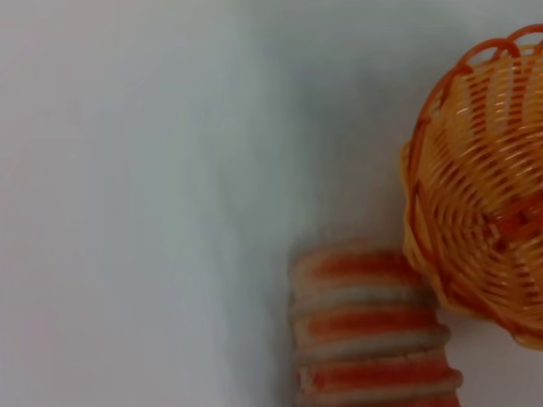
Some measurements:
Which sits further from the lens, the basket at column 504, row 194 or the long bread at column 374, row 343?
The basket

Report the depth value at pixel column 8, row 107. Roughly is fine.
22cm

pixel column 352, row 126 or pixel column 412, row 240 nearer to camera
Pixel column 412, row 240

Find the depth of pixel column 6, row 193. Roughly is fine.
21cm

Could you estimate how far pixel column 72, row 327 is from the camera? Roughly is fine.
20cm

